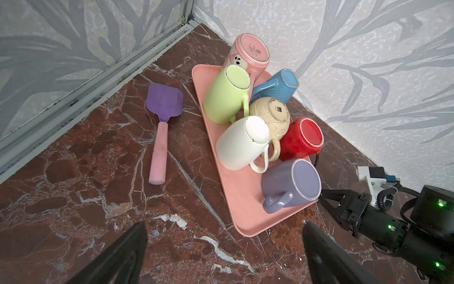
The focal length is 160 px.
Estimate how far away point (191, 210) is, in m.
0.282
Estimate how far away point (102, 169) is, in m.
0.251
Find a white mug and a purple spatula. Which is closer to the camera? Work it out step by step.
White mug: pixel (242, 143), depth ≈ 27.2 cm
Purple spatula: pixel (164, 98), depth ≈ 32.0 cm
Comparison: 27.2 < 32.0
Closer: white mug
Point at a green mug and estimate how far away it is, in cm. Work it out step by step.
Position in the image: (227, 96)
Edges: (224, 124), (228, 65)
Apparent span = √((228 - 224)² + (124 - 65)²) = 59 px
Physical span ≈ 11.8 cm
Depth = focal length × physical span / apparent span = 160 × 11.8 / 59 = 32.0 cm
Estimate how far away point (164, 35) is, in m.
0.456
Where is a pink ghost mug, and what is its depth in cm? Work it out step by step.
Position in the image: (248, 54)
Edges: (231, 47), (265, 68)
Apparent span = √((265 - 231)² + (68 - 47)²) = 40 px
Physical span ≈ 8.2 cm
Depth = focal length × physical span / apparent span = 160 × 8.2 / 40 = 32.8 cm
